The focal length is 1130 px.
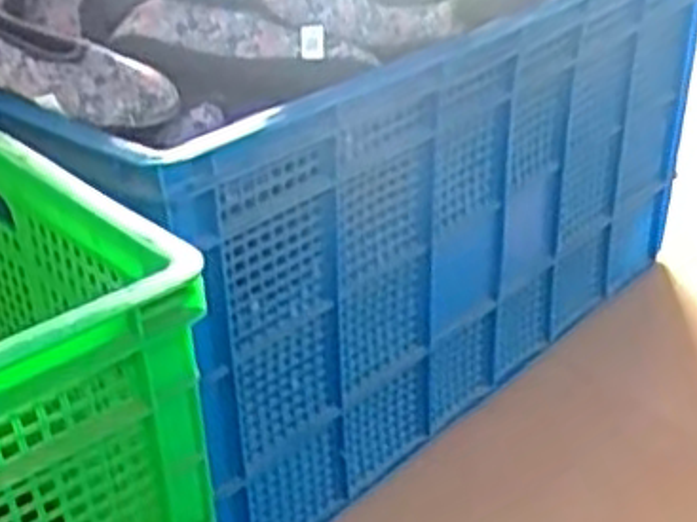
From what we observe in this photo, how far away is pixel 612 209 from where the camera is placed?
5.193 ft

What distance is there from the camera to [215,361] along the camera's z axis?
1081mm

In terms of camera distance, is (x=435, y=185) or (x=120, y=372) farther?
(x=435, y=185)

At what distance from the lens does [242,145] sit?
1.01m

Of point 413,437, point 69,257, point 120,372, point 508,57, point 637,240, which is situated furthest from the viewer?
point 637,240

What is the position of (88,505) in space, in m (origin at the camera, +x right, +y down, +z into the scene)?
(-0.187, 0.177, 0.819)

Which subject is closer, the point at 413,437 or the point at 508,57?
the point at 508,57

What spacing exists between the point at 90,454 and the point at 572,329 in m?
0.94

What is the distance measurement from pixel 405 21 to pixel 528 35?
0.18 meters

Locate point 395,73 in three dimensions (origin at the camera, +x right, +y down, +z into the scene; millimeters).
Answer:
(48, -182, 1136)

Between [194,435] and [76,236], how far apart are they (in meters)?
0.19

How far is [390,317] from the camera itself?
50.36 inches

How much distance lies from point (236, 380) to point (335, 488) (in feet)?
0.83

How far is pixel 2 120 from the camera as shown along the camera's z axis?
1066mm

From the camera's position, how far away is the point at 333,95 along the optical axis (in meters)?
1.07

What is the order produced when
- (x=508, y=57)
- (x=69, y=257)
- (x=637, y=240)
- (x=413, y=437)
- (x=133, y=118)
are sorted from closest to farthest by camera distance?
1. (x=69, y=257)
2. (x=133, y=118)
3. (x=508, y=57)
4. (x=413, y=437)
5. (x=637, y=240)

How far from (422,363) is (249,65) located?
42.5 centimetres

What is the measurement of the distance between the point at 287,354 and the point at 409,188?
0.22m

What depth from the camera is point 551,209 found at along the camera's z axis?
1.46 meters

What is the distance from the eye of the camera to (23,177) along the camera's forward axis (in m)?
0.96

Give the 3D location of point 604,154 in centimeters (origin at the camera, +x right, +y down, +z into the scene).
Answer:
(34.3, -14.2, 150.9)

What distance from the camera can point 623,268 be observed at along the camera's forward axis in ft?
5.47
